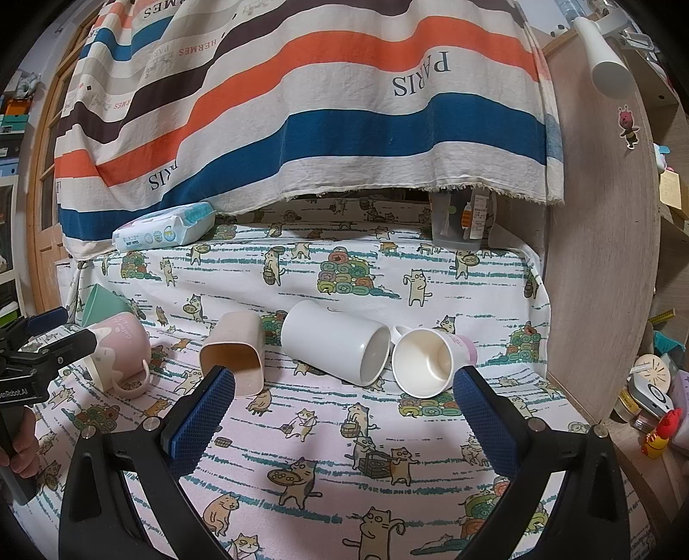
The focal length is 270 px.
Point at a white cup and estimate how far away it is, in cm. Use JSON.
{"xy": [350, 346], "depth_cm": 26.7}
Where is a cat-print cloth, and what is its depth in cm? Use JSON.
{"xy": [317, 467], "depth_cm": 17.8}
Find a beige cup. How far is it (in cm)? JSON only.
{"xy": [228, 341], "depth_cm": 24.8}
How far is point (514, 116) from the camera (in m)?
0.22
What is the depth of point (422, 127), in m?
0.30
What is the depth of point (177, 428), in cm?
6.2
